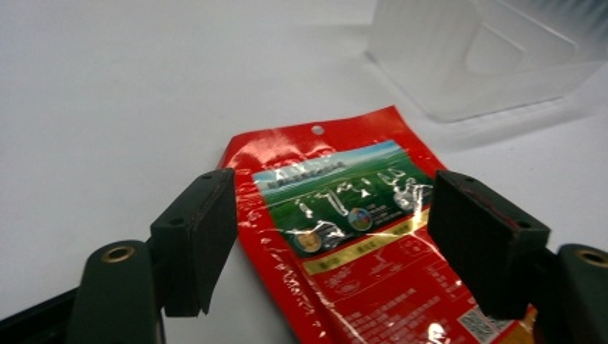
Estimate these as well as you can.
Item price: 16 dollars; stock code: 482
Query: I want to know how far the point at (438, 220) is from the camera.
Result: 99 mm
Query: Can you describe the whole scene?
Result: A shiny red packet with a green printed picture and a yellow band lies on a white surface, between two black gripper fingers. A clear plastic container sits behind it at the upper right.
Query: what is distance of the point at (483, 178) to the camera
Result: 232 mm
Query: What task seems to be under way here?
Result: The gripper seems to be about to pick up the red packet.
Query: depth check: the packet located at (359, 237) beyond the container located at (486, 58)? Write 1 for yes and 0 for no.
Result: 0
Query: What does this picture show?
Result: It shows a close view of a black gripper over a red packet on a white surface, with a clear plastic container nearby.
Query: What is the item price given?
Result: The item price is 16 dollars.
